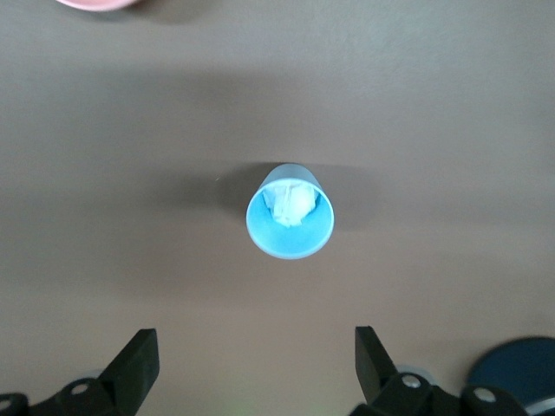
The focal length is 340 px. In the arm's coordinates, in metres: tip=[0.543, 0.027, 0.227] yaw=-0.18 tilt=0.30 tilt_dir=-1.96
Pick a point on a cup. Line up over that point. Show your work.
Cup: at (291, 243)
Going straight down, the gripper lands at: (279, 189)
Gap right in the picture ≈ 0.014 m
Gap up in the picture ≈ -0.043 m
Picture right, in the arm's axes = (cos(yaw), sin(yaw)) = (cos(-0.18), sin(-0.18)) = (0.984, -0.179)
Picture up, in the arm's axes = (-sin(yaw), cos(yaw)) = (0.179, 0.984)
Move = gap right · picture right + gap up · picture up = 0.014 · (0.984, -0.179) + (-0.043) · (0.179, 0.984) = (0.006, -0.045) m
Goal = tip + move = (0.543, 0.027) + (0.006, -0.045) = (0.549, -0.018) m
Distance to move = √(0.006² + (-0.045)²) = 0.045 m
Lined up before the move (within 0.02 m)? 0.045 ≥ 0.02, so no
